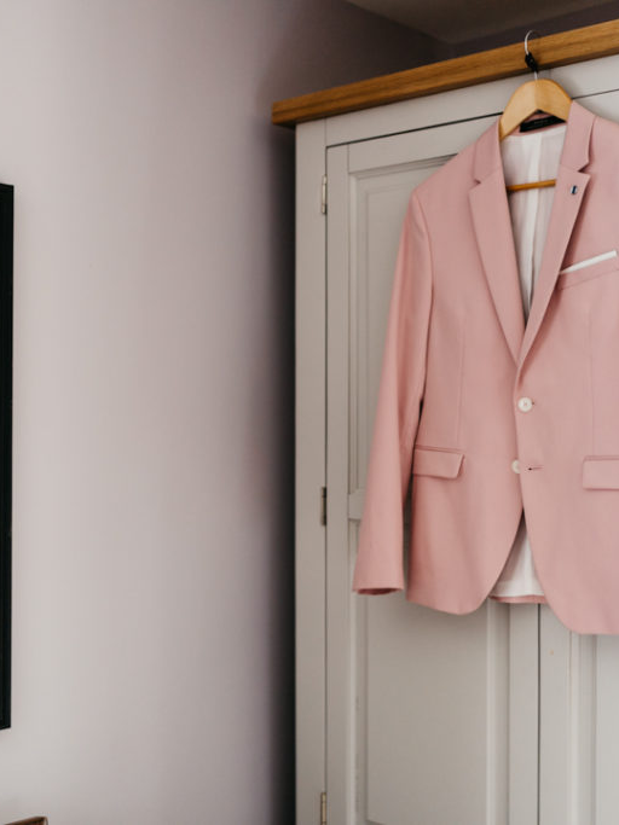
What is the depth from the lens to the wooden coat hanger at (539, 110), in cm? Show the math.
Edges: (531, 31), (510, 194)
Physical size across the view ≈ 30.7 cm
Size in the image = √((531 − 510)² + (194 − 31)²) = 164 px
Focal length ≈ 1010 px
Distance = focal length × physical size / size in the image = 1010 × 30.7 / 164 = 189.1 cm
